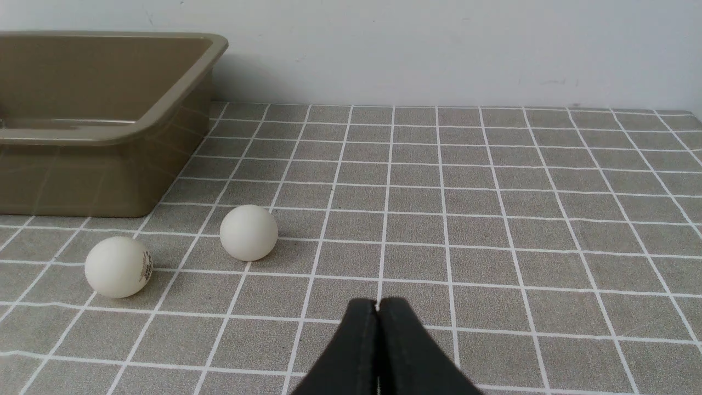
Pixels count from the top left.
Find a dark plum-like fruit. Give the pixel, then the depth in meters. Dark plum-like fruit not found.
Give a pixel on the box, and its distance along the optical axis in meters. (109, 181), 0.385 metres
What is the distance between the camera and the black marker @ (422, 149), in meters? Not visible.
